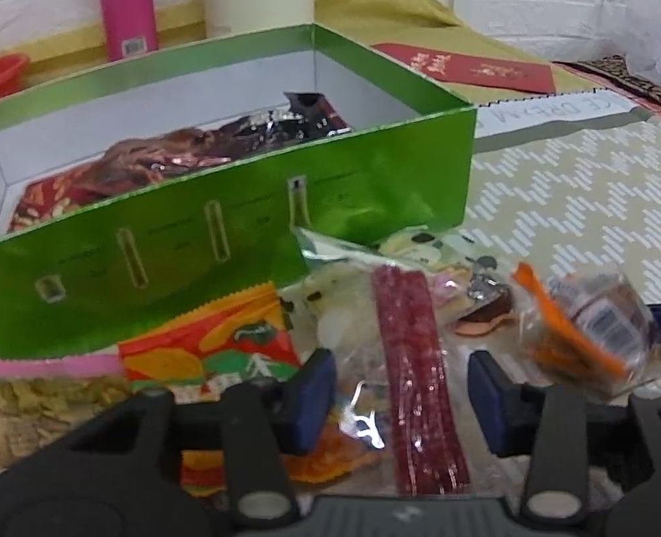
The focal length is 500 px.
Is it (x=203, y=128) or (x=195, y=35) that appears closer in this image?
(x=203, y=128)

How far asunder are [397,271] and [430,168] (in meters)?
0.08

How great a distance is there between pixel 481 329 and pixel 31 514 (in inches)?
6.19

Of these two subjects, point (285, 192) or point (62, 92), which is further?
point (62, 92)

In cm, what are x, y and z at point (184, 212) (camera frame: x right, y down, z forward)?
(-5.8, -2.1, 18.7)

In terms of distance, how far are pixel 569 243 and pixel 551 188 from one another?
0.06 meters

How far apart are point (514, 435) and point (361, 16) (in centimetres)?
64.4

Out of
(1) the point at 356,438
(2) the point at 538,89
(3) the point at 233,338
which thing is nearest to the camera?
(1) the point at 356,438

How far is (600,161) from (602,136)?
0.144 ft

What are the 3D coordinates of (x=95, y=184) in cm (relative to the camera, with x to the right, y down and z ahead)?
(-12.3, -4.1, 23.4)

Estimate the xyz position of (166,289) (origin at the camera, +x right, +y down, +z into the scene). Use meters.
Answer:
(-0.071, 0.009, 0.206)

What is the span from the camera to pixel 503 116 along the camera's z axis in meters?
0.37

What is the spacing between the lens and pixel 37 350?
0.19 m

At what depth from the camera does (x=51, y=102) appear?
0.31m

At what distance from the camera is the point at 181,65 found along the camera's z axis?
342mm

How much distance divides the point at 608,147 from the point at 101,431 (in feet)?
1.25

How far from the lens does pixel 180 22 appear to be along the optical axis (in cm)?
55.4

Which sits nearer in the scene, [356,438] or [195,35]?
[356,438]

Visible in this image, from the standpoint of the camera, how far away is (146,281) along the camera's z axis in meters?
0.20

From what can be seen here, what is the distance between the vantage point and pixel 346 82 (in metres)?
0.34

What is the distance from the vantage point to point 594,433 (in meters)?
0.08

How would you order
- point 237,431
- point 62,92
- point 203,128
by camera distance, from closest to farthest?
point 237,431
point 62,92
point 203,128

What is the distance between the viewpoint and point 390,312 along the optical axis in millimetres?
156
